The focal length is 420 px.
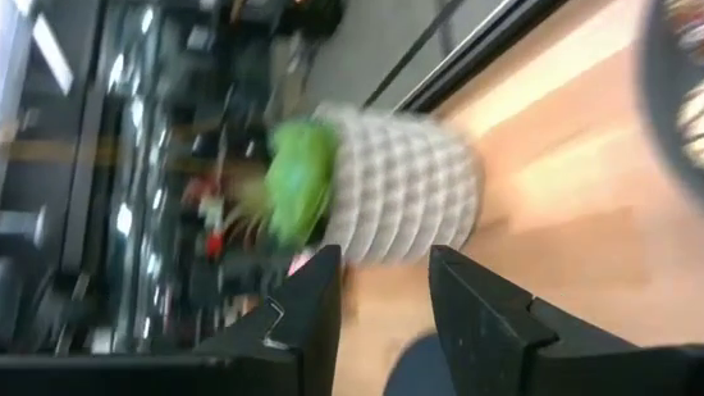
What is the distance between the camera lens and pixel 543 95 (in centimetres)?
28.5

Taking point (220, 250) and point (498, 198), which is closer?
point (498, 198)

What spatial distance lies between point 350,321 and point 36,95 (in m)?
4.192

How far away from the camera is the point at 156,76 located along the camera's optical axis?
3997mm

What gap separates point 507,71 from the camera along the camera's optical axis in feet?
1.049

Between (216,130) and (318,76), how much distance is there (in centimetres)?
113.4

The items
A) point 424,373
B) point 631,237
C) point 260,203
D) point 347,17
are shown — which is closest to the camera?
point 631,237

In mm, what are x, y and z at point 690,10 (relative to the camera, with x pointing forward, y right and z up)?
(182, 151, 83)

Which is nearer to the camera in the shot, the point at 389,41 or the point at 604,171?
the point at 604,171

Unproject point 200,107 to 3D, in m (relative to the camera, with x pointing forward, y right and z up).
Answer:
(4.103, -1.496, 0.897)

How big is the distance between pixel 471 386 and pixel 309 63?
4566 mm

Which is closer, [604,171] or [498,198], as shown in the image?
[604,171]

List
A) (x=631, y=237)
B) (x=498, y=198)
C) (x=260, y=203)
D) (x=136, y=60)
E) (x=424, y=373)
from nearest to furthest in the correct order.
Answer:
(x=631, y=237) < (x=498, y=198) < (x=260, y=203) < (x=424, y=373) < (x=136, y=60)

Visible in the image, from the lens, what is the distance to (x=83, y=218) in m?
3.764

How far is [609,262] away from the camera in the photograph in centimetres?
23.2

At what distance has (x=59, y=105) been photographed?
3662 millimetres

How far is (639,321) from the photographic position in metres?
0.214

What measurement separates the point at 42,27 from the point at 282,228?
4512 mm

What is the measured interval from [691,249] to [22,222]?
4.399 meters

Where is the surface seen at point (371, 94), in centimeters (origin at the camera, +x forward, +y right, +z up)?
(279.1, 13.4, 69.5)

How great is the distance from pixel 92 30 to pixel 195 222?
201.8cm

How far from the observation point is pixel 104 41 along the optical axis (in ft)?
12.564

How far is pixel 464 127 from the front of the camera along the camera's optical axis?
37.0 cm
